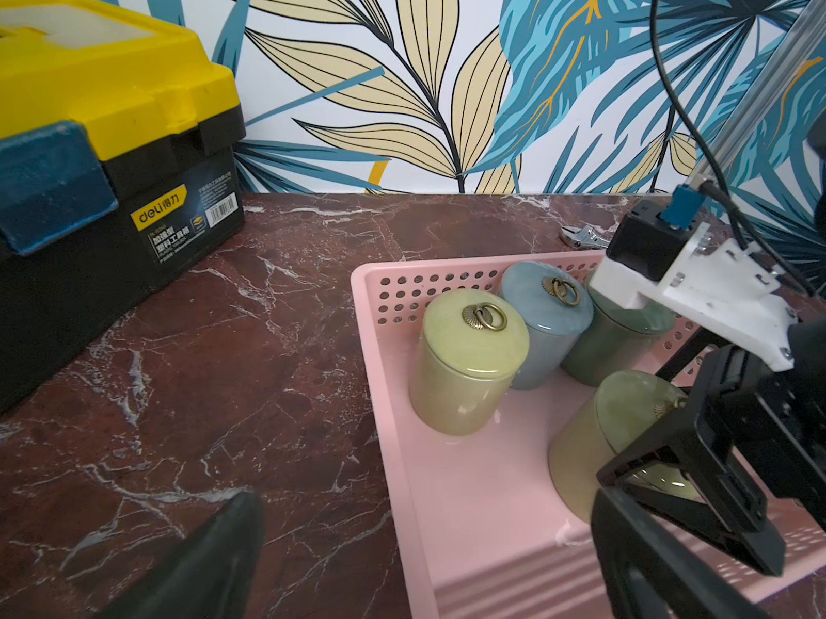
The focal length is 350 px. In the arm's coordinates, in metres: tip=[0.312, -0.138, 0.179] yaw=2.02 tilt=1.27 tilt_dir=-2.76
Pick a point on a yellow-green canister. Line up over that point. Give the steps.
Yellow-green canister: pixel (584, 434)
Spot straight below the gripper: (373, 605)
Error right in the image ≈ 0.130 m
Error up in the image ≈ 0.081 m
Image right, in the arm's axes = (cos(yaw), sin(yaw)) = (cos(2.02), sin(2.02)) = (-0.434, 0.901)
Image up, in the arm's axes = (-sin(yaw), cos(yaw)) = (-0.901, -0.434)
Move = error right · image right + error up · image up = 0.130 · (-0.434, 0.901) + 0.081 · (-0.901, -0.434) = (-0.129, 0.082) m
New position = tip + move = (0.312, -0.138) + (-0.129, 0.082) = (0.183, -0.056) m
Length of the move = √((-0.129)² + 0.082²) = 0.153 m
Lined up before moving (within 0.02 m)? 0.153 ≥ 0.02, so no
